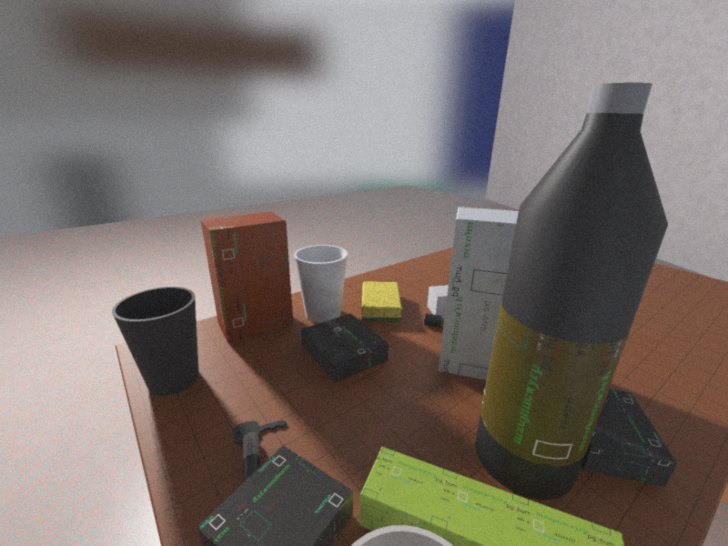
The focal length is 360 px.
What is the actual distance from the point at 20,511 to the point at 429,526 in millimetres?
1477

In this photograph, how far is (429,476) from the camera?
10.96 inches

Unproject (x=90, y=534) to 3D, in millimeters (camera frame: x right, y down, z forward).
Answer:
(-785, 751, 1032)

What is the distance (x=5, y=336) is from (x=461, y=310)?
256.4 centimetres

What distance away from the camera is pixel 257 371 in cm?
44.5

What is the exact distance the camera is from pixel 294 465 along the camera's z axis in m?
0.293

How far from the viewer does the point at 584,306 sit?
0.229 m

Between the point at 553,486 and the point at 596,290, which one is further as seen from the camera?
the point at 553,486

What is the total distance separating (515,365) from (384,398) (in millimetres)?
177

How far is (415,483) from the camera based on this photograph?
0.273 m

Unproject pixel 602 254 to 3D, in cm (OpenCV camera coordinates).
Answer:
(14.3, -1.1, 21.5)

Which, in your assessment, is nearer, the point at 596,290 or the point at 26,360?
the point at 596,290

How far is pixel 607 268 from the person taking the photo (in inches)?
8.57

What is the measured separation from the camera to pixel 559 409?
0.860 feet

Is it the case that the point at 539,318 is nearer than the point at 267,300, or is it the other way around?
the point at 539,318

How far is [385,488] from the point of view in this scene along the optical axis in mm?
269

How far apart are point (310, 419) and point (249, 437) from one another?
64 mm
